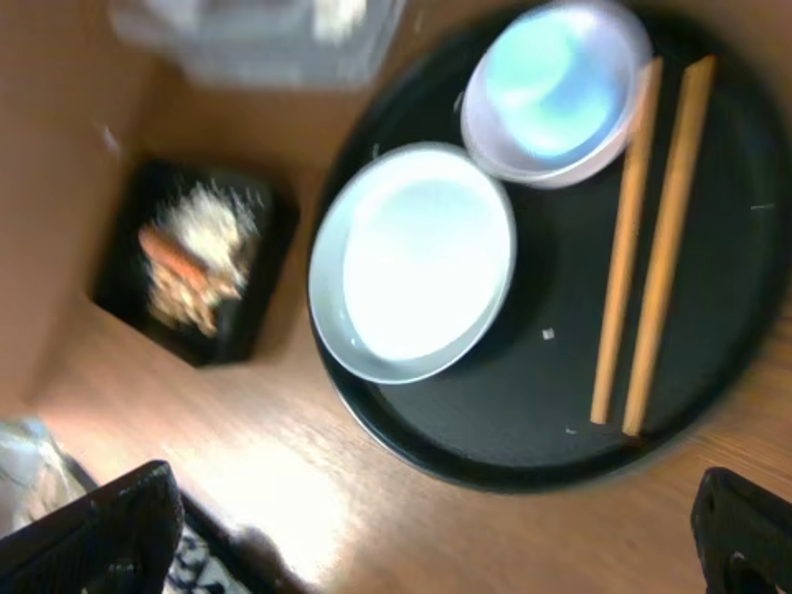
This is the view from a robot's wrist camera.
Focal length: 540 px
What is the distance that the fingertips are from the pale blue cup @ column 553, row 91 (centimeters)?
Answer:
31.8
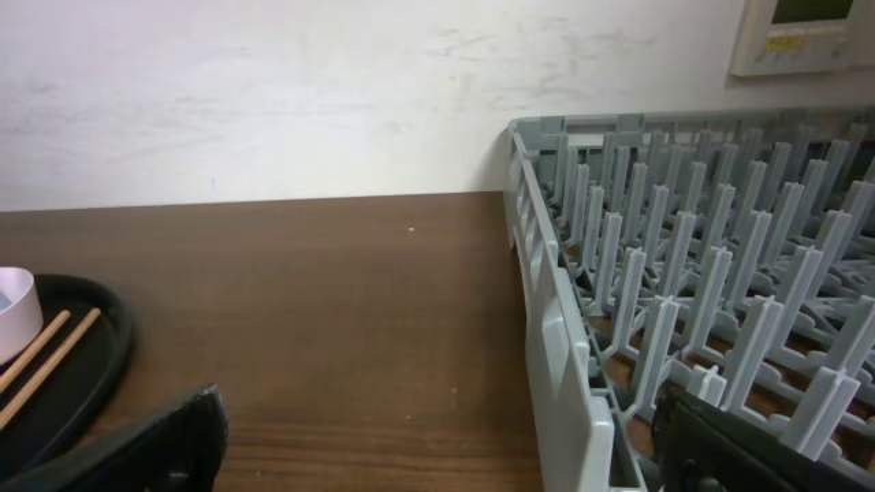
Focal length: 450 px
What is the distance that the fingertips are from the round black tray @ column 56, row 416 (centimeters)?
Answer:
34.9
